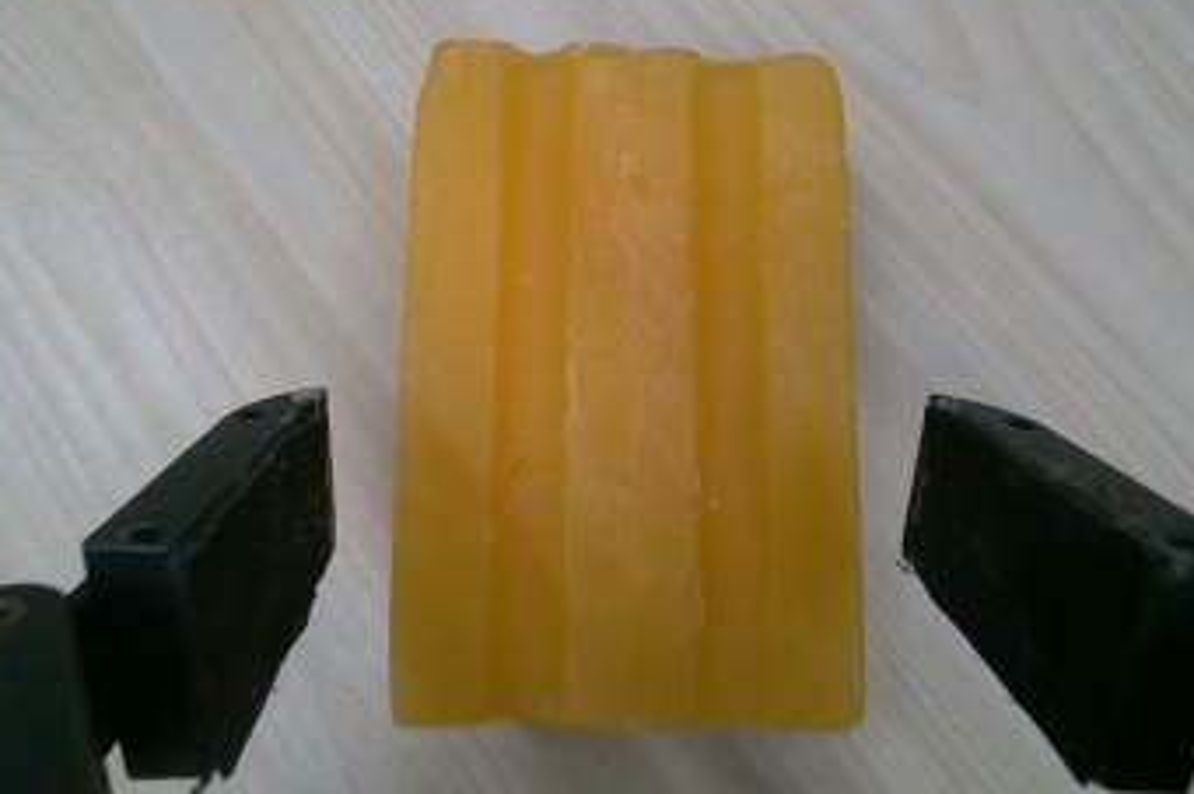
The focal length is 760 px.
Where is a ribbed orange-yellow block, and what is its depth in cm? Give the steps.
Position in the image: (625, 561)
Endpoints: (628, 54), (628, 725)
Size in pixels = 725 - 54 = 671 px
True size ~ 10.4 cm
Distance = focal length * true size / size in pixels = 760 * 10.4 / 671 = 11.8 cm
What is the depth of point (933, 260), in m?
0.151
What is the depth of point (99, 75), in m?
0.150
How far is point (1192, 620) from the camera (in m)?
0.062
